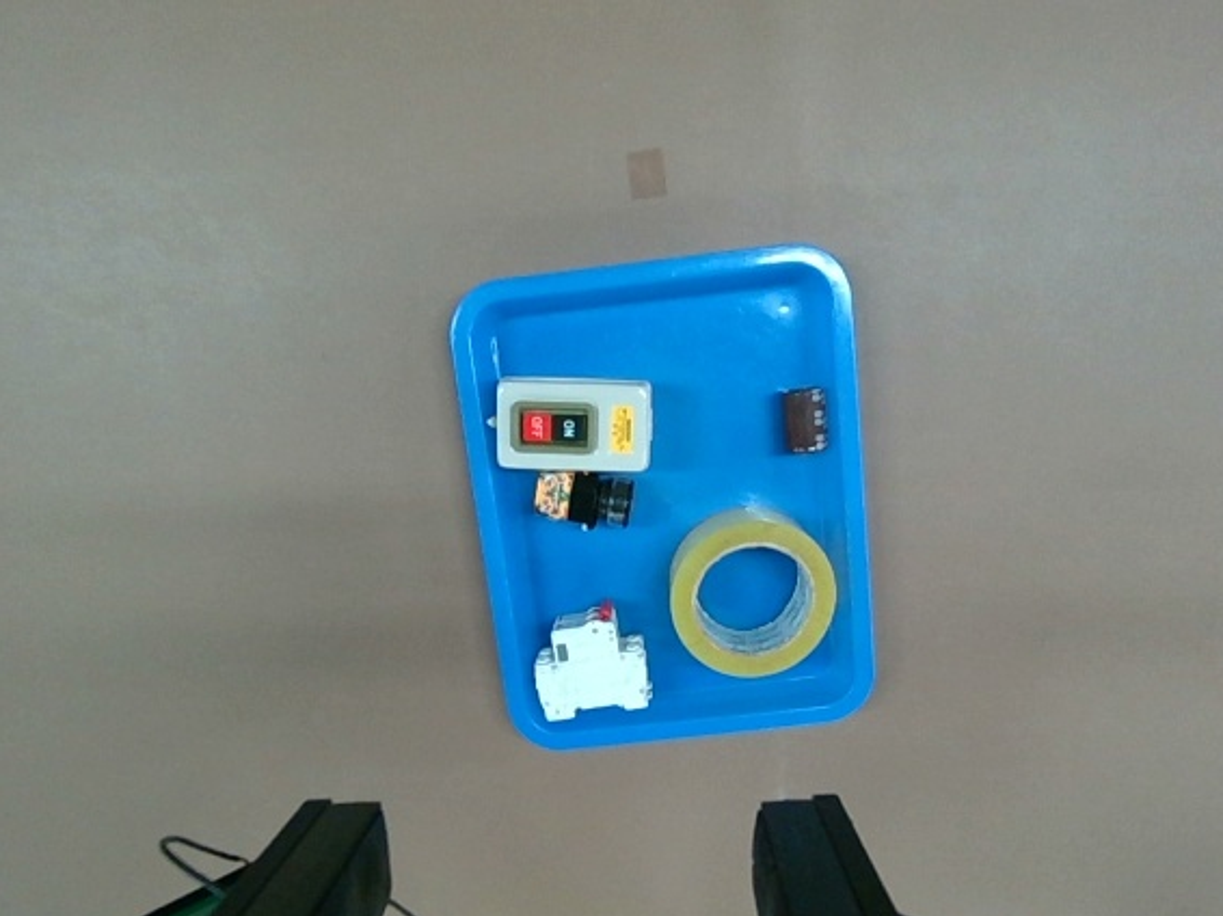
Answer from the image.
### What's the spatial distance between the blue tray at (731, 329) and the tape at (763, 649)? [inches]
roughly 8.7 inches

### Please check if the tape at (763, 649)'s width goes beyond 2.9 inches. Return a boolean.
true

### Any idea how wide the blue tray at (731, 329) is? [inches]
roughly 10.3 inches

